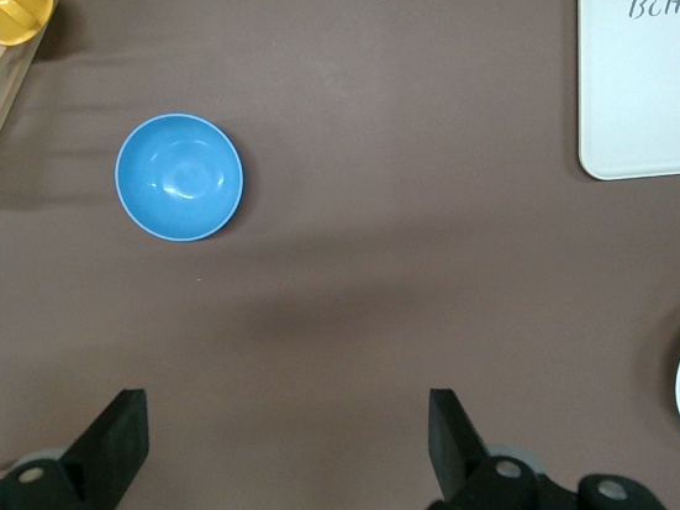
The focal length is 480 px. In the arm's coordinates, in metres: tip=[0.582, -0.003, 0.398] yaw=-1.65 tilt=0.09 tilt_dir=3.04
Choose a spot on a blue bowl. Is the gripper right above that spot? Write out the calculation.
Blue bowl: at (177, 164)
Spot straight below the gripper: (311, 211)
Offset right in the image: about -0.151 m
Offset up in the image: about 0.058 m
Image right, in the arm's axes = (cos(yaw), sin(yaw)) = (cos(-1.65), sin(-1.65)) = (-0.079, -0.997)
Image up, in the arm's axes = (-sin(yaw), cos(yaw)) = (0.997, -0.079)
Move = offset right * image right + offset up * image up = -0.151 * (-0.079, -0.997) + 0.058 * (0.997, -0.079) = (0.070, 0.146) m
Goal = tip + move = (0.582, -0.003) + (0.070, 0.146) = (0.652, 0.143) m
Length of the move = sqrt(0.070^2 + 0.146^2) = 0.162 m
Lined up (within 0.02 m)? 0.162 >= 0.02, so no
